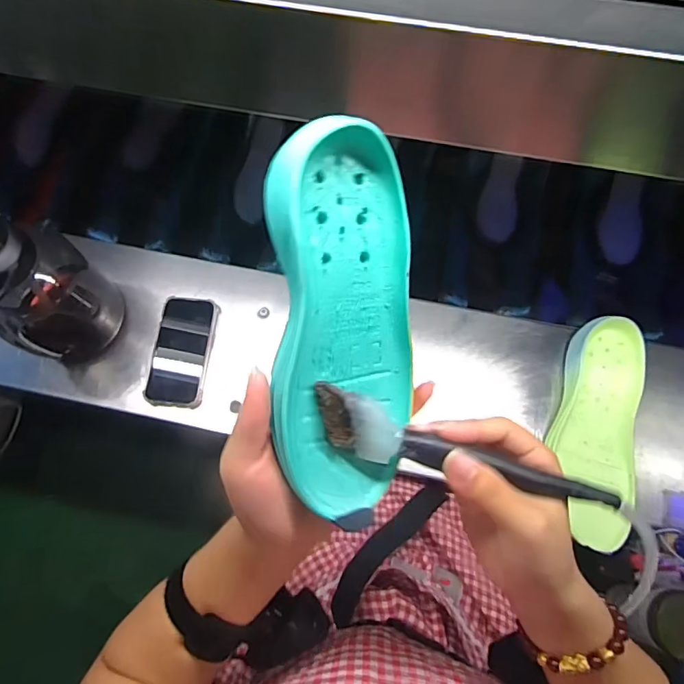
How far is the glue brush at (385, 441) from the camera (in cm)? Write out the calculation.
Edge pixels: (313, 391), (618, 510)
True size across the line of sight ~ 17.6 cm
Apparent size = sqrt((618 - 313)**2 + (510 - 391)**2) = 327 px
Focal length ~ 480 px
Depth = focal length * true size / apparent size = 480 * 17.6 / 327 = 25.8 cm
